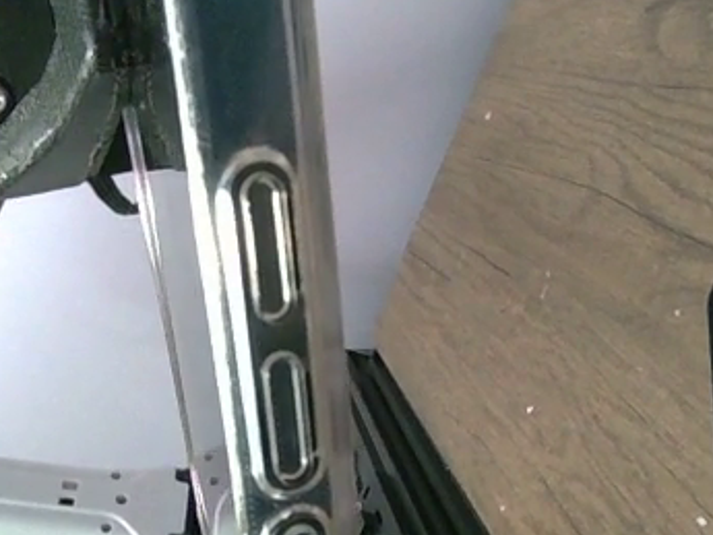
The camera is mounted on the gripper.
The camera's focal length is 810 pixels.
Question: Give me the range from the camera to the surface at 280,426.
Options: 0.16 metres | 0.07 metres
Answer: 0.07 metres

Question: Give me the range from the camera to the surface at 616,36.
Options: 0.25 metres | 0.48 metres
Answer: 0.48 metres

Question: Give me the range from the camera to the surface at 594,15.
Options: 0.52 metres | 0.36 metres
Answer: 0.52 metres

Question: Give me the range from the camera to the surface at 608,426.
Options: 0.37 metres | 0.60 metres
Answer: 0.37 metres

